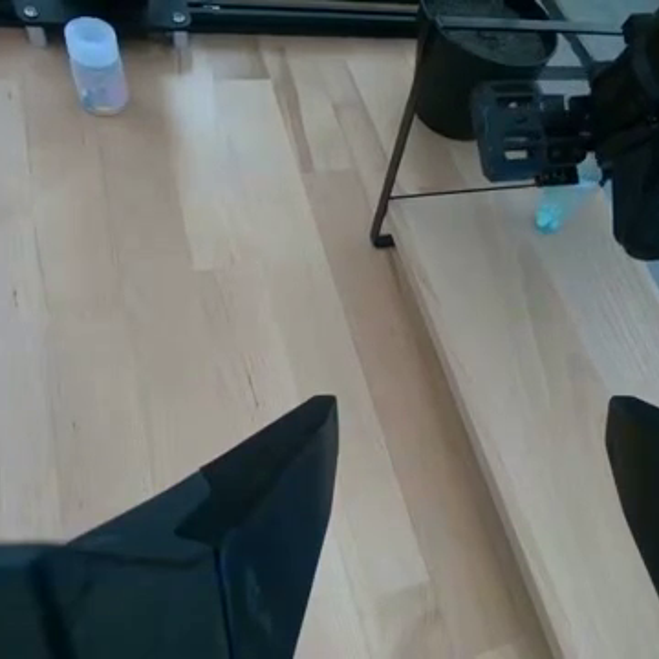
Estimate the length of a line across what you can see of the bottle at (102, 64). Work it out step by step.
Real size: about 3.4 cm
Edges: (71, 71), (120, 61)
Size in the image = sqrt((120 - 71)^2 + (71 - 61)^2) = 50 px
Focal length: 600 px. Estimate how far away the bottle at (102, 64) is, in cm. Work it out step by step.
Depth = focal length * real size / size in the image = 600 * 3.4 / 50 = 40.8 cm
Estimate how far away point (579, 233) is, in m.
0.467
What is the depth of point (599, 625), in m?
0.325
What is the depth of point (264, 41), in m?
0.543
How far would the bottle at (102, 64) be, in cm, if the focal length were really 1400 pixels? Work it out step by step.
Depth = focal length * real size / size in the image = 1400 * 3.4 / 50 = 95.2 cm
